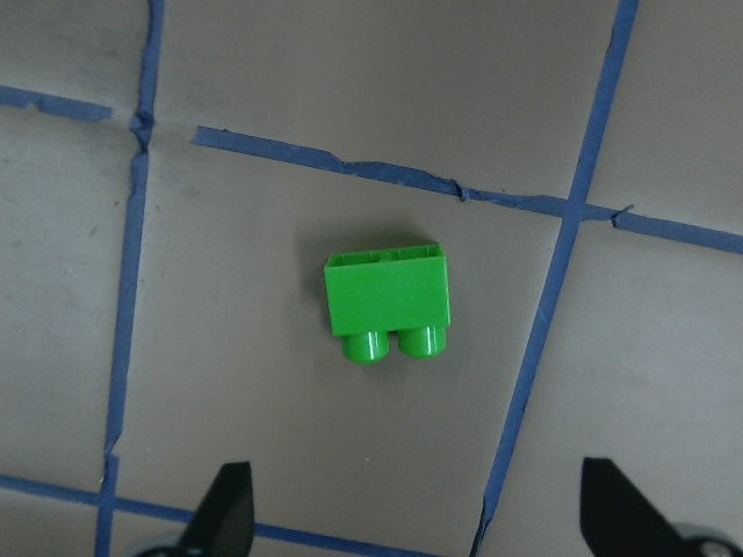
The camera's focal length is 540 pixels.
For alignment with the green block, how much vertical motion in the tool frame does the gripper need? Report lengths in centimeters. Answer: You need 4.2 cm up.
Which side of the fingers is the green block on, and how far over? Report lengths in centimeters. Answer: Something like 0.8 cm left.
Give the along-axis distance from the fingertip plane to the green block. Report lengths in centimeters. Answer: Still 11.9 cm.
